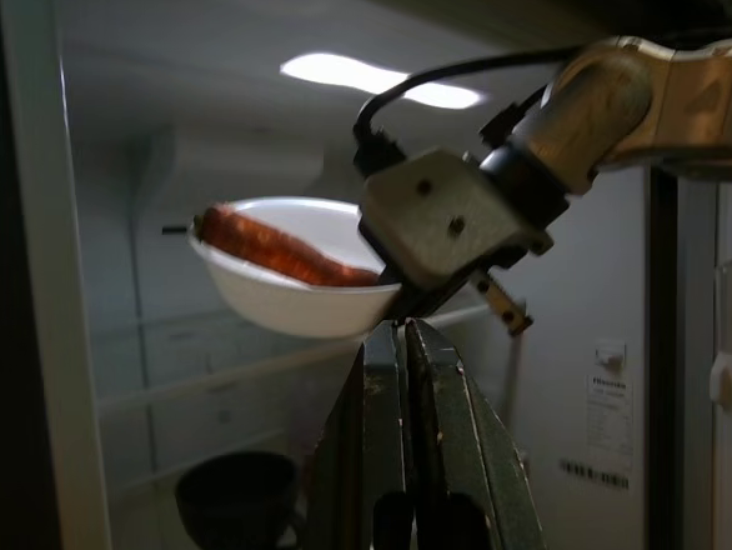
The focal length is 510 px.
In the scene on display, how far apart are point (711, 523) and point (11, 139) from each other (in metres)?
0.550

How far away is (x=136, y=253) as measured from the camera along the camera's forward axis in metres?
0.505

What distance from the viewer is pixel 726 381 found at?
39.5cm

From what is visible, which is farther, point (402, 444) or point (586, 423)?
point (586, 423)

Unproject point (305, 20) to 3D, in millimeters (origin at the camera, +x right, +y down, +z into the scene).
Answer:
(-31, -128, 255)

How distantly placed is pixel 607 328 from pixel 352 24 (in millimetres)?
387

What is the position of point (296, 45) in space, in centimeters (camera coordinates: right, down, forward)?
(-3.9, -12.9, 28.5)

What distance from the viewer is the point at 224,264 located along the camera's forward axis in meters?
0.275

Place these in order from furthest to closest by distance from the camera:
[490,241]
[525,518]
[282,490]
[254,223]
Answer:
[282,490] → [254,223] → [490,241] → [525,518]

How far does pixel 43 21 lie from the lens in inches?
4.99

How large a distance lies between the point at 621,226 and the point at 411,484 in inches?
19.04

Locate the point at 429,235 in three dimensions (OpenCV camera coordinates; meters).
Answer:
(0.025, -0.015, 0.200)

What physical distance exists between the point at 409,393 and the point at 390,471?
0.66 inches

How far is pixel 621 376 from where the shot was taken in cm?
49.4

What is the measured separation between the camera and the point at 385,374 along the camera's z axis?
0.081 meters

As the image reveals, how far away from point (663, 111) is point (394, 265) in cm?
14.2

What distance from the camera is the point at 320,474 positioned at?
0.235ft

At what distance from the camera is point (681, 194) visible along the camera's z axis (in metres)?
0.445

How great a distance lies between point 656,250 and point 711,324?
0.079 metres

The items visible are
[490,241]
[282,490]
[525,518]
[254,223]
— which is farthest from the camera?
[282,490]

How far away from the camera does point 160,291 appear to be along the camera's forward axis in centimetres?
52.4

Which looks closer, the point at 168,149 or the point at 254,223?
the point at 254,223

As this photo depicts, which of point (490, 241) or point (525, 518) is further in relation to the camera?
point (490, 241)
